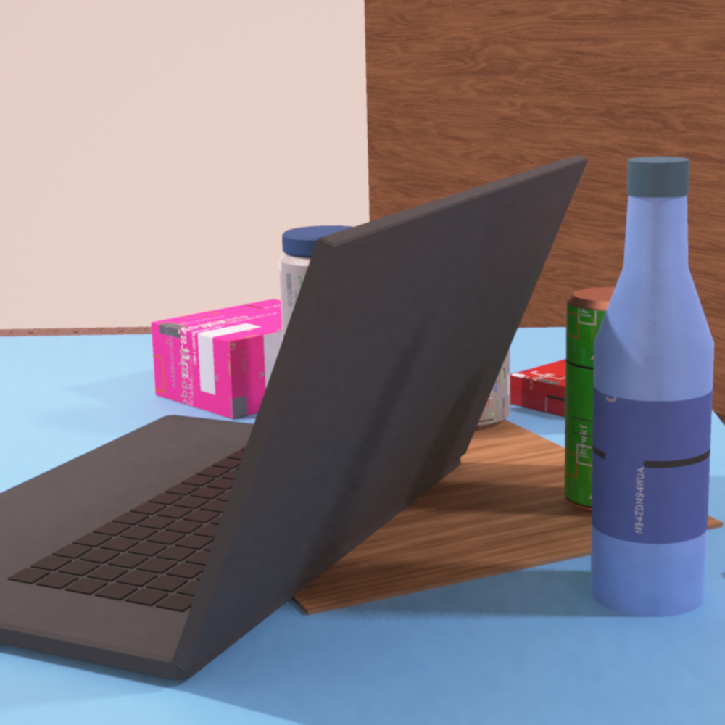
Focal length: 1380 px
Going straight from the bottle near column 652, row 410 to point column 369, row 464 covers 15.9 cm.
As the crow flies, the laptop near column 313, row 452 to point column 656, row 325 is 18.0 cm.
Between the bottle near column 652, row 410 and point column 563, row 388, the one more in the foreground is the bottle near column 652, row 410.
